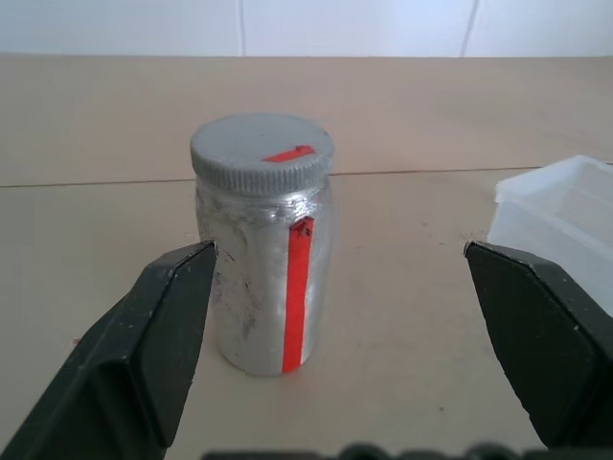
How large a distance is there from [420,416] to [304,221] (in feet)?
0.33

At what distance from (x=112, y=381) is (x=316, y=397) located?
0.12 meters

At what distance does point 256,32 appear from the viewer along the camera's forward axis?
0.60m

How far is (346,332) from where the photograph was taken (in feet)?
0.65

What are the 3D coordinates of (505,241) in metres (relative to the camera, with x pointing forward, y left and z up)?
(0.244, -0.129, -0.006)

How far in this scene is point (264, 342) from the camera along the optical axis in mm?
168

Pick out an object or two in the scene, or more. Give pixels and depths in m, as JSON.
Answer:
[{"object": "jar", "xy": [263, 253], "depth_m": 0.141}]

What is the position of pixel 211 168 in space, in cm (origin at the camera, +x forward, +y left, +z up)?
(12.6, 3.2, 2.1)

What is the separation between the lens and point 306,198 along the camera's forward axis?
0.13m

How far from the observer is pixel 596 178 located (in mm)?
276

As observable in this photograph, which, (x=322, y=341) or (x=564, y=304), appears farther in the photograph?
(x=322, y=341)

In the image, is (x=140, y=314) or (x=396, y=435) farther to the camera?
(x=396, y=435)

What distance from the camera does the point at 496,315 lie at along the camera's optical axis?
0.09 metres

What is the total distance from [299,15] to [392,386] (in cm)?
59.6

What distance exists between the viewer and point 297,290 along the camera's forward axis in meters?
0.15

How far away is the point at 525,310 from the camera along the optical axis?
7.6 centimetres

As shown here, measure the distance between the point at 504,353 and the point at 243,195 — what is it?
0.289 ft
